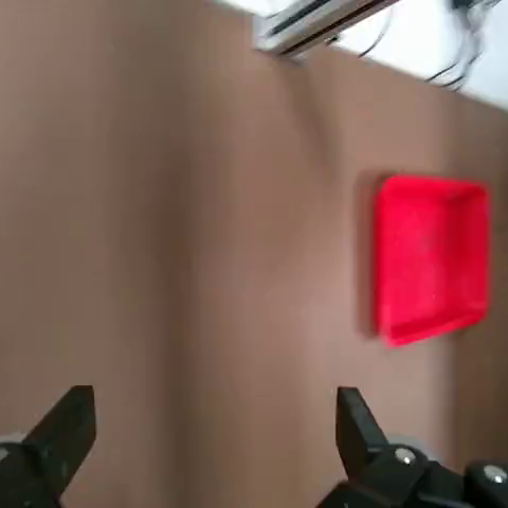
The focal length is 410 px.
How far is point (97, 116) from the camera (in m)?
0.389
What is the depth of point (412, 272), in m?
0.698
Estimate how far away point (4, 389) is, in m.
0.351
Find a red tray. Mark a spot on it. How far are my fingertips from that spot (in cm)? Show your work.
Where the fingertips would meet: pixel (218, 393), depth ≈ 15.6 cm
Red tray: pixel (432, 219), depth ≈ 72.7 cm
Forward = object depth − fingertip depth = 72.7 − 15.6 = 57.1 cm
Right of the fingertips ≈ 35.0 cm
Down from the fingertips ≈ -12.2 cm
Total distance = √(forward² + right² + down²) = √(57.1² + 35.0² + (-12.2)²) = 68.1 cm
